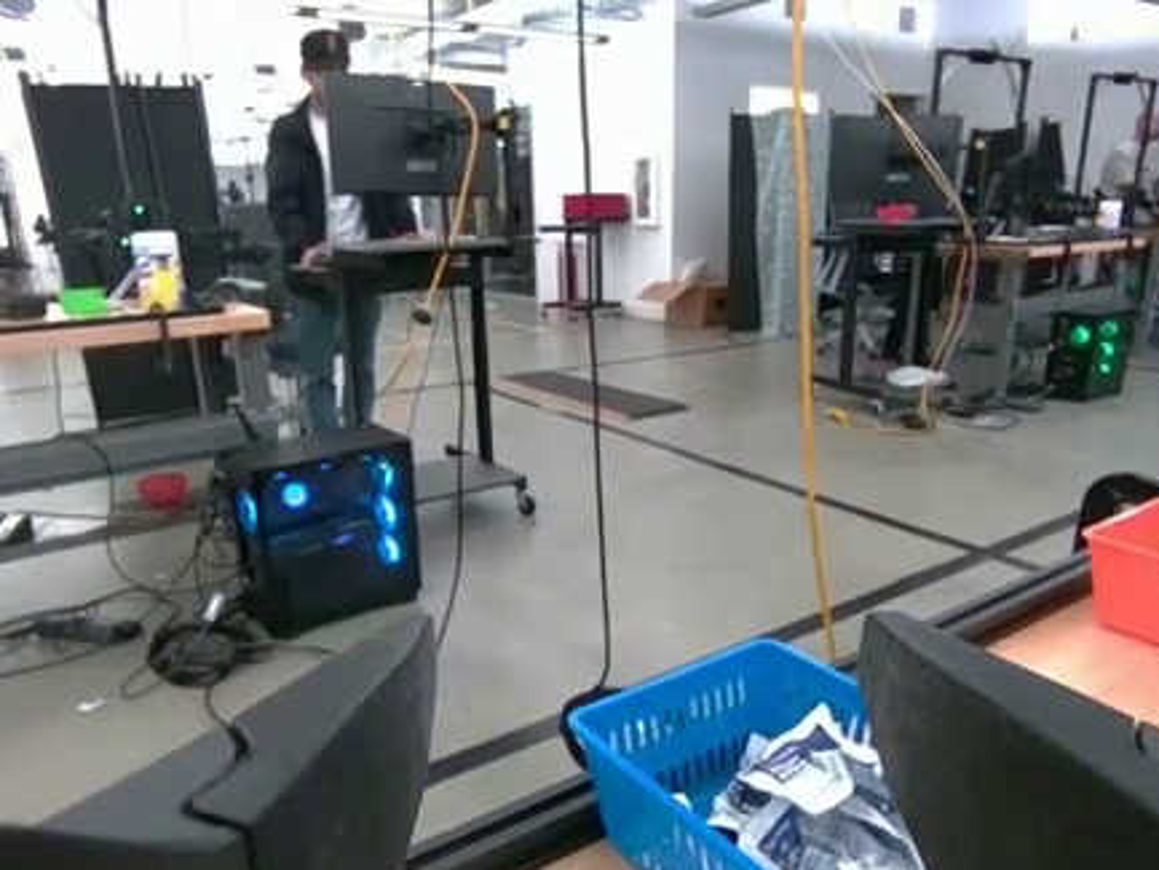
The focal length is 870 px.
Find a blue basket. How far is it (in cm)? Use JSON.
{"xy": [667, 734], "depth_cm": 35.2}
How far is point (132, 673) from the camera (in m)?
1.989
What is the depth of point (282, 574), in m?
2.178
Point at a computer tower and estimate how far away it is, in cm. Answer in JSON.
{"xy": [322, 485], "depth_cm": 217.7}
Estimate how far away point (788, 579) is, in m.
2.278
